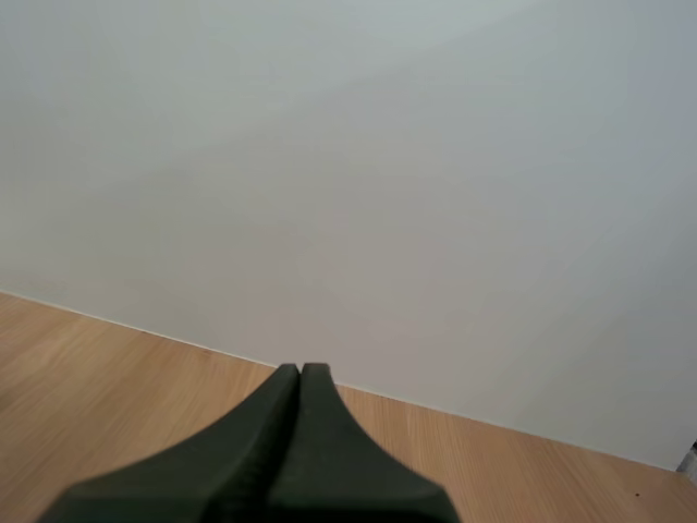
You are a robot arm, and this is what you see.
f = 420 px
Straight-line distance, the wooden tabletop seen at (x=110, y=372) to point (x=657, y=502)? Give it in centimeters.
Best guess: 53.6 cm.

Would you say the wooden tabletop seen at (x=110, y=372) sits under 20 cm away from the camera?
No.

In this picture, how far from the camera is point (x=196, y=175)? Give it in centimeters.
Its depth is about 37.9 cm.

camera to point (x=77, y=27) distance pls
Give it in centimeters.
Somewhere near 34.1 cm.

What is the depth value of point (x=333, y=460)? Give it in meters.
The camera is 0.063 m from point (x=333, y=460).

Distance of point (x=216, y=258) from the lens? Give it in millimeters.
That's 406 mm.

